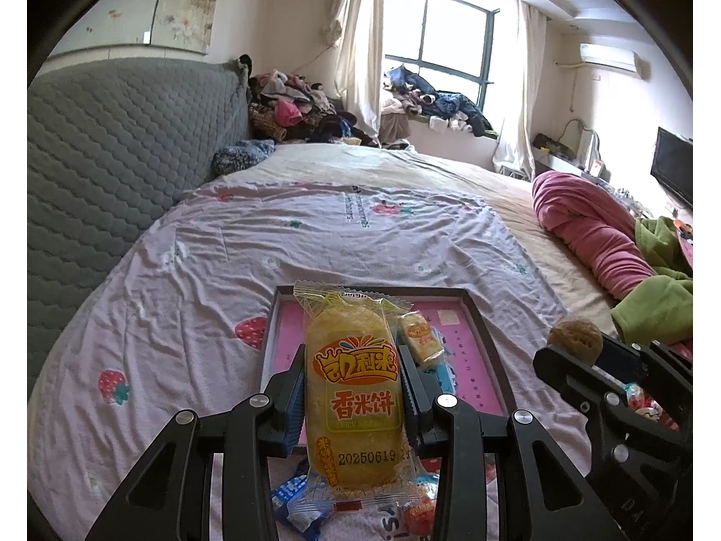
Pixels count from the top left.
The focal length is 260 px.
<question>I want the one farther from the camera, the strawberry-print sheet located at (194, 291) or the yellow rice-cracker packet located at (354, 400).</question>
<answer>the strawberry-print sheet</answer>
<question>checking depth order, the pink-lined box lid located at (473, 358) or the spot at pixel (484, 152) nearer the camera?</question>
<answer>the pink-lined box lid located at (473, 358)</answer>
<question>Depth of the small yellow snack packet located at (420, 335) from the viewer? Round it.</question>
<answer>33 cm</answer>
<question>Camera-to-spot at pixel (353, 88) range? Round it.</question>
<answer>180 cm</answer>
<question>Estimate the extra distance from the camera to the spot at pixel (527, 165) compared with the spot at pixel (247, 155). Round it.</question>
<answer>111 cm</answer>
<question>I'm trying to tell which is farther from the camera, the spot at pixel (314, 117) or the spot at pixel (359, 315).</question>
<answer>the spot at pixel (314, 117)</answer>
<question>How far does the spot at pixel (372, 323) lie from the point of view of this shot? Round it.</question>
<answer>11 cm</answer>
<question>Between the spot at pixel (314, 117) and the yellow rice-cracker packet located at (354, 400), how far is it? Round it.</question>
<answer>180 cm</answer>
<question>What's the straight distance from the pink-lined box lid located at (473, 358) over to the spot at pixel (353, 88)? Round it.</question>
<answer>237 cm</answer>
